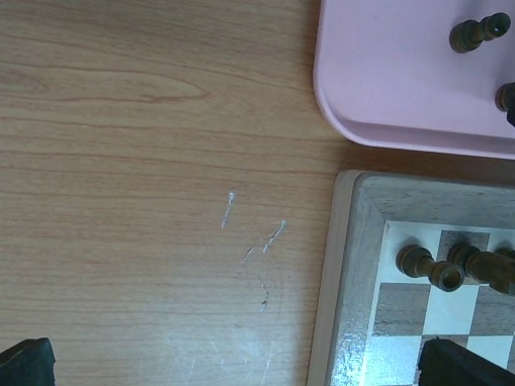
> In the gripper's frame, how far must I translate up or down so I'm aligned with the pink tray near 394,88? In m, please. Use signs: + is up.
0.048
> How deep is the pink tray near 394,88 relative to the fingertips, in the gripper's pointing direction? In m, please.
0.149
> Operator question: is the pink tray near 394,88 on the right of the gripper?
yes
